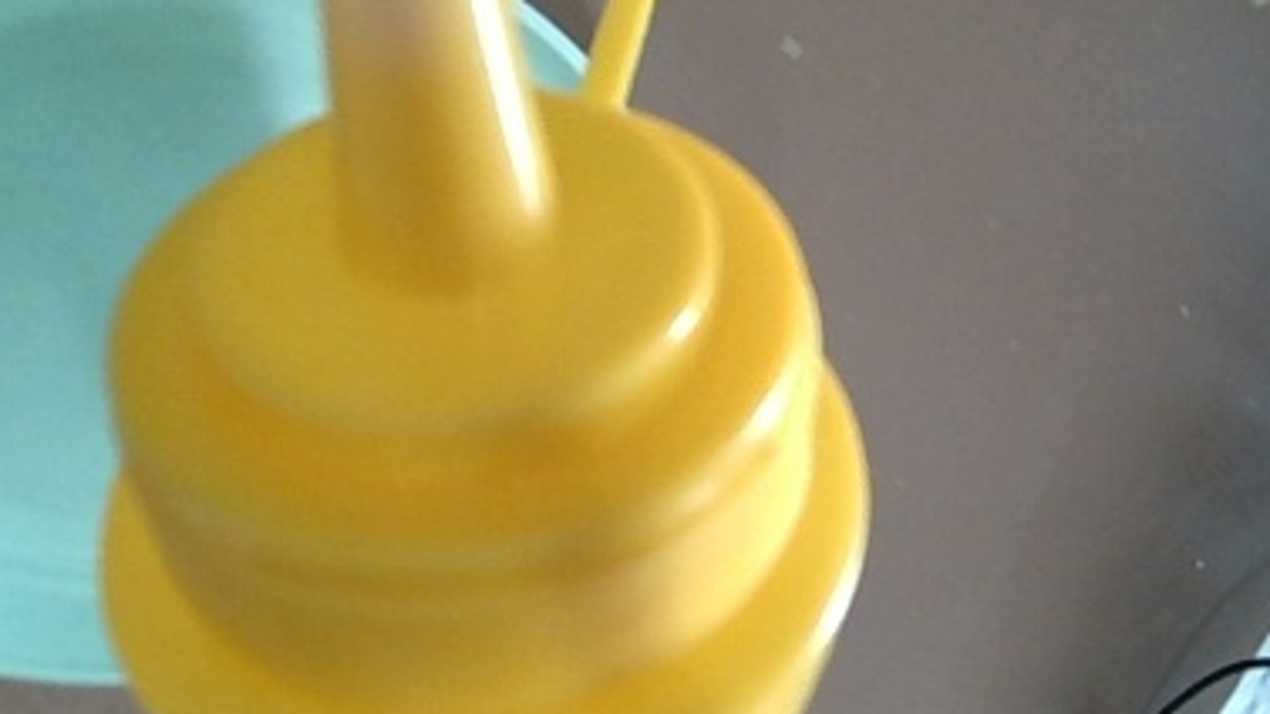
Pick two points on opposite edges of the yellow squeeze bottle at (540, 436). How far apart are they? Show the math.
Physical size ≈ 5.1 cm
Edges: (116, 327), (863, 520)
Size in the image = √((863 - 116)² + (520 - 327)²) = 772 px
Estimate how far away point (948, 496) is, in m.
0.435
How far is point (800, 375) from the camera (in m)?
0.083
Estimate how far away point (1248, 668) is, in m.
0.621
